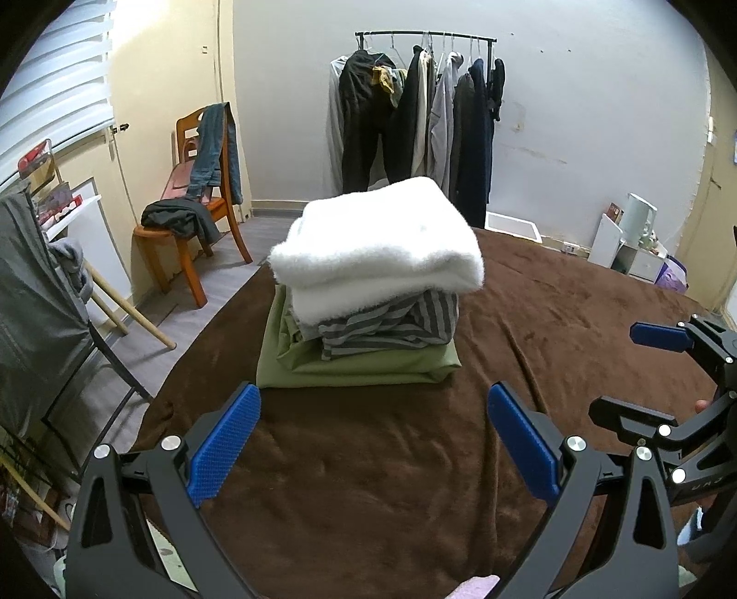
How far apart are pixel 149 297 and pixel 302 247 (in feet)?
4.55

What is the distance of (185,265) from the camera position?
0.98m

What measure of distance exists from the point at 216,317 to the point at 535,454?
52.5 centimetres

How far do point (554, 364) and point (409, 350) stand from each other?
0.26 meters

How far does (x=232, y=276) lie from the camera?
129.0 centimetres

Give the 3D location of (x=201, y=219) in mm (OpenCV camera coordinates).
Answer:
(-610, -314, 868)

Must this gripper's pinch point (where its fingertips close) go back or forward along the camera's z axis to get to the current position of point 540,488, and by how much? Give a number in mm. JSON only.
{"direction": "back", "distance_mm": 64}

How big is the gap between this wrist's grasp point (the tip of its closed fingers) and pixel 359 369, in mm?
239

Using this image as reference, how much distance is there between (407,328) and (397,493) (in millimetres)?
206

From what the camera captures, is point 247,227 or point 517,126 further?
point 247,227

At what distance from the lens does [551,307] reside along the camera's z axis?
1.568 feet

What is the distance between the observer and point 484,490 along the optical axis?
0.25m

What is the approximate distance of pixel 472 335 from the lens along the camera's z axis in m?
0.43

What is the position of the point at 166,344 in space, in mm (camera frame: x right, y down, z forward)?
(-819, 159, 928)

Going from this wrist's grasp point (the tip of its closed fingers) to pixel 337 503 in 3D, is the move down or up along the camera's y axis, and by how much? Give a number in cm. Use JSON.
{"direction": "down", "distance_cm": 17.9}

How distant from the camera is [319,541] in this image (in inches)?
8.40

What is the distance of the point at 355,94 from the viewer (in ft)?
3.02

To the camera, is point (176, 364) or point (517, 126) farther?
point (517, 126)

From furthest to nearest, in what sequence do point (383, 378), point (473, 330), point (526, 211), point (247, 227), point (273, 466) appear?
point (247, 227), point (526, 211), point (473, 330), point (383, 378), point (273, 466)

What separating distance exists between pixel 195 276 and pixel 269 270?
0.72 metres

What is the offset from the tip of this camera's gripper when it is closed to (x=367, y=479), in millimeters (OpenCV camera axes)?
(-1, 158, 141)

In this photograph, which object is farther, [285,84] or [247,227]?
[247,227]

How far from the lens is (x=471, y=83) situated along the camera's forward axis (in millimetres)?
751

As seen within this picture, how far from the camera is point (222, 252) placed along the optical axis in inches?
57.49

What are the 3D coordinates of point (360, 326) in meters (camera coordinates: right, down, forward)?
(-0.010, 0.027, 0.355)

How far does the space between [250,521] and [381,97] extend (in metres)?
1.35

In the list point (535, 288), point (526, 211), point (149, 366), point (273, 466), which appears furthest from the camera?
point (526, 211)
